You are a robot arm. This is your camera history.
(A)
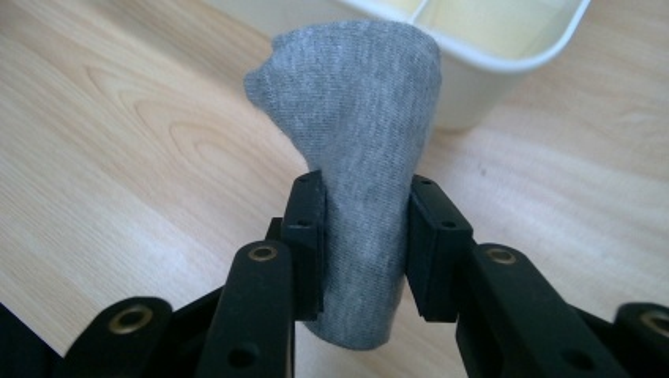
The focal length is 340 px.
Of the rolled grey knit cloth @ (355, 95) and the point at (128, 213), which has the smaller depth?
the rolled grey knit cloth @ (355, 95)
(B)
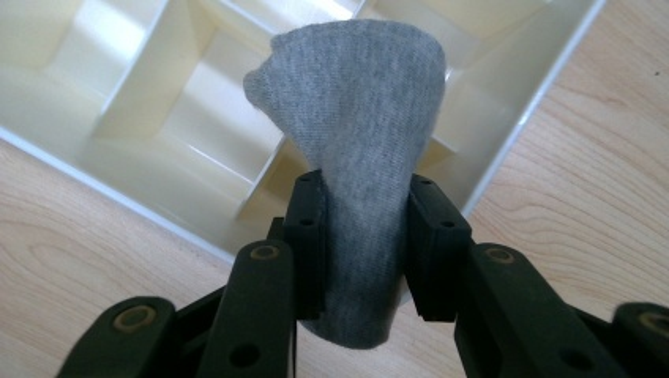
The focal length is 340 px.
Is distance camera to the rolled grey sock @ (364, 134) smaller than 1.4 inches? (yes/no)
no
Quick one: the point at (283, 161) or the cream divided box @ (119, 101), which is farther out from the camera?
the point at (283, 161)
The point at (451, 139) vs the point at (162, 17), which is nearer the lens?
the point at (162, 17)
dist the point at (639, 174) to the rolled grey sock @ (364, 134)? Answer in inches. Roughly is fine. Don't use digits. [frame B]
seven inches
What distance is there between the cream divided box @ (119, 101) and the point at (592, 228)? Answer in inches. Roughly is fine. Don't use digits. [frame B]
nine inches
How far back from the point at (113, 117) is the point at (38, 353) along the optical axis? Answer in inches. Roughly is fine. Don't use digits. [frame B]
two inches
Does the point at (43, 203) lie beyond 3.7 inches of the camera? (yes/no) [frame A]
yes
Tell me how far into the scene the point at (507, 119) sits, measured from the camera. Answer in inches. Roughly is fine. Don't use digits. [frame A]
eight inches
